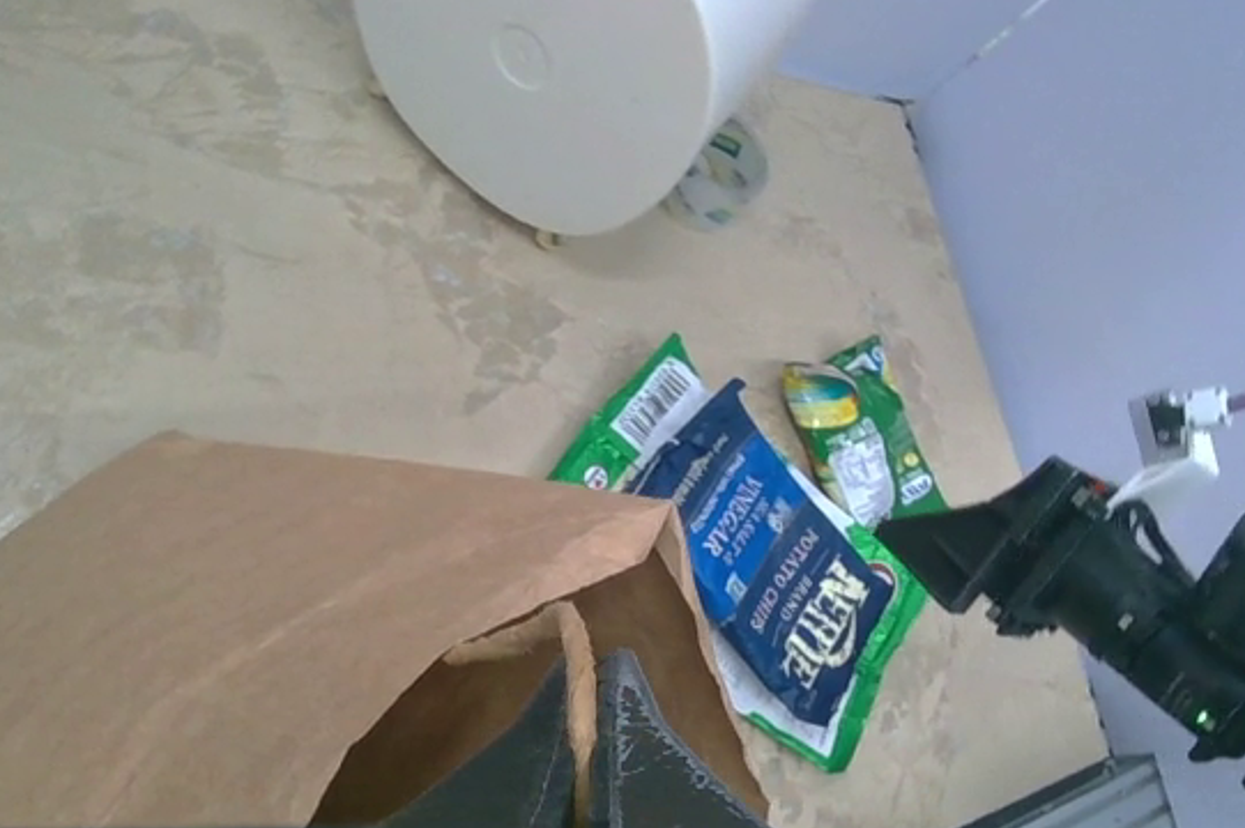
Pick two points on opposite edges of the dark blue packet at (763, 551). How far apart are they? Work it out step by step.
Physical size ≈ 21.1 cm
Edges: (676, 433), (853, 674)
Size in pixels = √((853 - 676)² + (674 - 433)²) = 299 px
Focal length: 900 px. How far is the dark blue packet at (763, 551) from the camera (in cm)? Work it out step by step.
Distance = focal length × physical size / size in pixels = 900 × 21.1 / 299 = 63.5 cm
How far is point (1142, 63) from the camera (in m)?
0.81
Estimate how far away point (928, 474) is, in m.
0.79
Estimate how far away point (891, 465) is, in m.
0.75
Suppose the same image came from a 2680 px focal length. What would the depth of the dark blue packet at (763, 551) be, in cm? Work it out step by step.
Distance = focal length × physical size / size in pixels = 2680 × 21.1 / 299 = 189.1 cm
